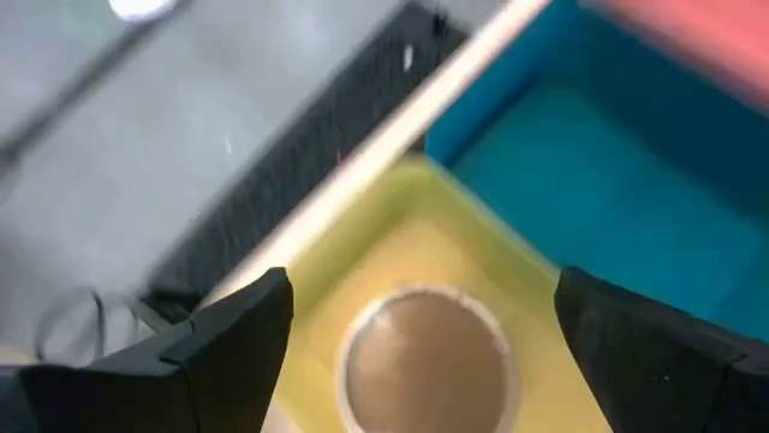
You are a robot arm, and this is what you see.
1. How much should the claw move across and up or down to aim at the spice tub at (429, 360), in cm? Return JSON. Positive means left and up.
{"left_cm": -0.3, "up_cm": -2.9}
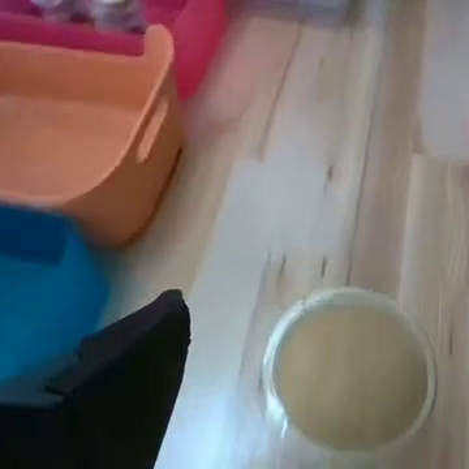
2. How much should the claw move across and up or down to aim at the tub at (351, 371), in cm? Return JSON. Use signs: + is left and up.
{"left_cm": -0.8, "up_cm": -3.3}
